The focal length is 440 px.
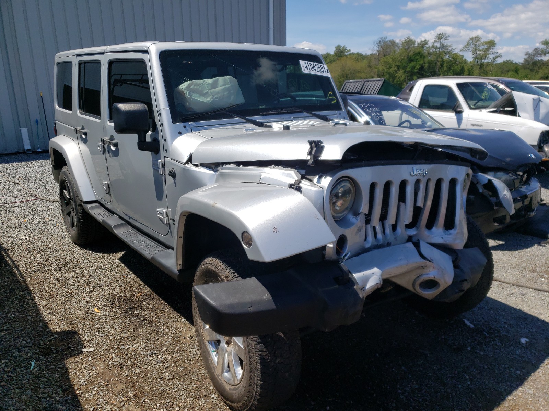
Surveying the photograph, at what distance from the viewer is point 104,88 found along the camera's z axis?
3732 millimetres

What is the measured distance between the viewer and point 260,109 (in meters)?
3.29

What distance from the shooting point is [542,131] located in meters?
7.16

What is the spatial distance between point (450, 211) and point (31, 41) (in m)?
10.8

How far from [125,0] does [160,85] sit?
960 cm

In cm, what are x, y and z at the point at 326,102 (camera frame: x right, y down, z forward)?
(44, -88, 374)

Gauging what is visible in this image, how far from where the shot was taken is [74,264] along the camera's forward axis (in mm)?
4320

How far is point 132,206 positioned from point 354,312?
7.44 ft

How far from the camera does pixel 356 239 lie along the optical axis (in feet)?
7.23

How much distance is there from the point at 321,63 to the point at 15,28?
360 inches

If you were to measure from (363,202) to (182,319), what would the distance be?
1819 mm

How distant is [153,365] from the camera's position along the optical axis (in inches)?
110

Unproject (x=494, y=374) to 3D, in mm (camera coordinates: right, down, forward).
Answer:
(1366, 1051, 2742)

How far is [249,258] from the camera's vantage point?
6.21ft

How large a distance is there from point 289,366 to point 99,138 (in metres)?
2.79

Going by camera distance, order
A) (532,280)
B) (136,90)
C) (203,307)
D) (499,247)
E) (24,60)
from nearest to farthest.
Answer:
(203,307) < (136,90) < (532,280) < (499,247) < (24,60)

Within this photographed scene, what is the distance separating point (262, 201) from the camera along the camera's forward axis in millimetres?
2020

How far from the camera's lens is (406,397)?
2.52m

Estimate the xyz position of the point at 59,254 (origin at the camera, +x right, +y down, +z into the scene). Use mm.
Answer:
(-2207, 510, 4535)

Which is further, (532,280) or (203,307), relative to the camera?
(532,280)

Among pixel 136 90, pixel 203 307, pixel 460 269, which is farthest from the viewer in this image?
pixel 136 90

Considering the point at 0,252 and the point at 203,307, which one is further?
the point at 0,252

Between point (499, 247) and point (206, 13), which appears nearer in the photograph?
point (499, 247)
